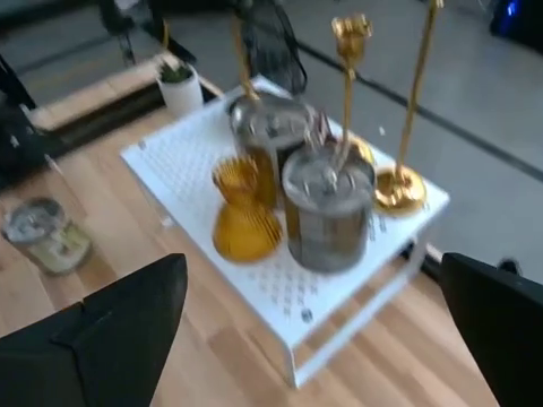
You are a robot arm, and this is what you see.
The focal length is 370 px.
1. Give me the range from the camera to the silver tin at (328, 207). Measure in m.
Roughly 0.278 m from the viewpoint.
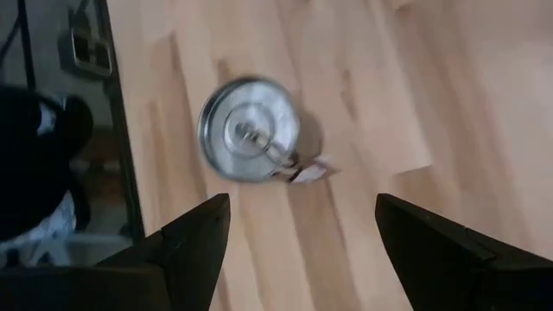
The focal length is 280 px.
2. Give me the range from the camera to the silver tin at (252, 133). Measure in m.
Roughly 0.196 m from the viewpoint.
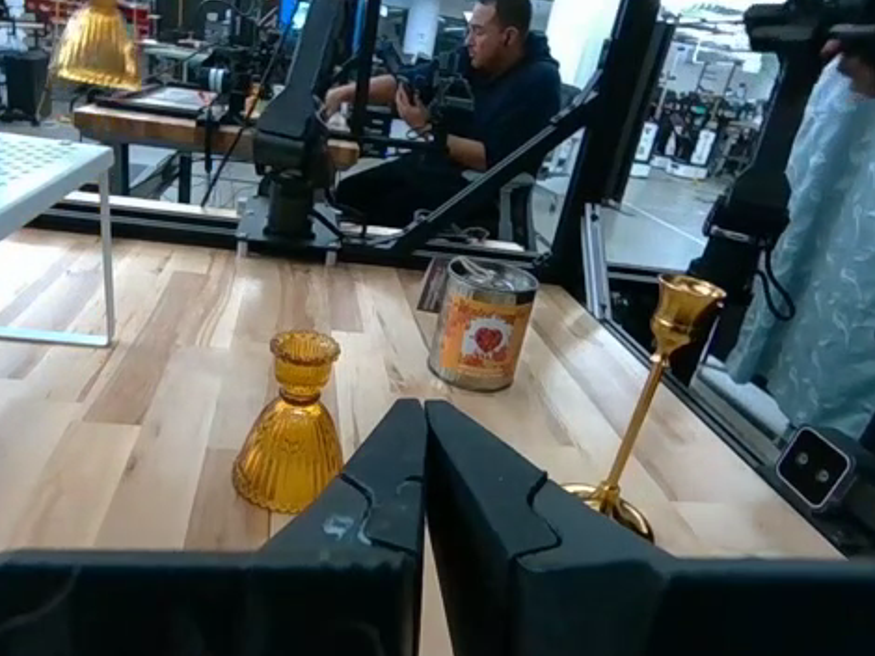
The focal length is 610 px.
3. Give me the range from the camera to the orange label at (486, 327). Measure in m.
Roughly 0.488 m from the viewpoint.
